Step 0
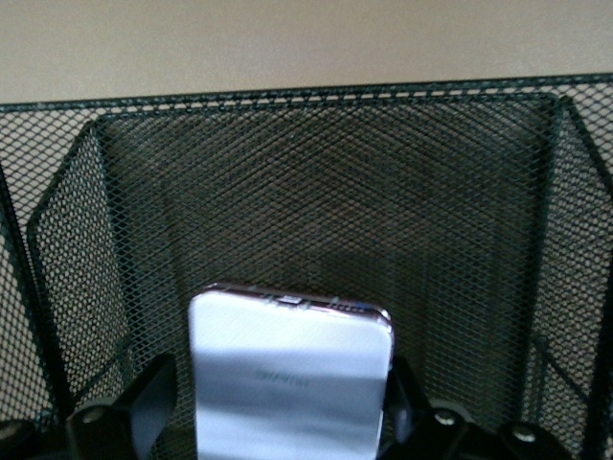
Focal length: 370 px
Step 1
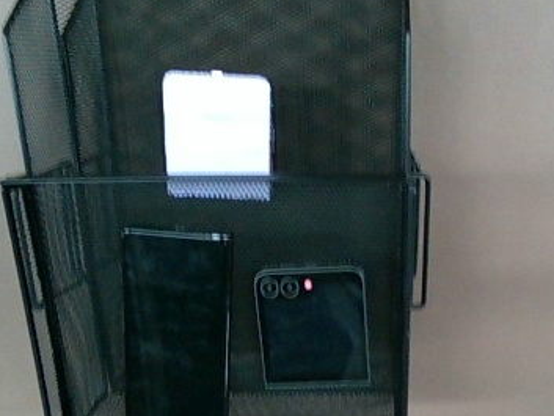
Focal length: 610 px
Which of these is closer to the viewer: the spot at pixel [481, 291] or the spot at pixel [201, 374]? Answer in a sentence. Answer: The nearer one is the spot at pixel [201, 374].
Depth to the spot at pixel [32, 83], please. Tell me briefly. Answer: 0.422 metres from the camera.
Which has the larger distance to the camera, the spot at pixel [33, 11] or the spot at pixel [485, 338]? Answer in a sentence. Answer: The spot at pixel [485, 338] is further away.
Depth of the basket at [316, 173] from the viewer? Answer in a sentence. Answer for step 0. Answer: I'd say 0.200 metres.
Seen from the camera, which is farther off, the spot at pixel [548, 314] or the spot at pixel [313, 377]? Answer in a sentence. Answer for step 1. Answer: The more distant is the spot at pixel [548, 314].
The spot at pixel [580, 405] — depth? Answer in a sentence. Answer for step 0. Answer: The spot at pixel [580, 405] sits about 0.176 metres away.
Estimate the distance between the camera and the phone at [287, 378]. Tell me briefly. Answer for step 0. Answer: Looks like 0.131 metres.
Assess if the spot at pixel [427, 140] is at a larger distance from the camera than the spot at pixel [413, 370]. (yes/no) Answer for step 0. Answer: no
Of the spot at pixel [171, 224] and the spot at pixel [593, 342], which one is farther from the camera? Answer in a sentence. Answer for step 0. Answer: The spot at pixel [171, 224] is the farther one.
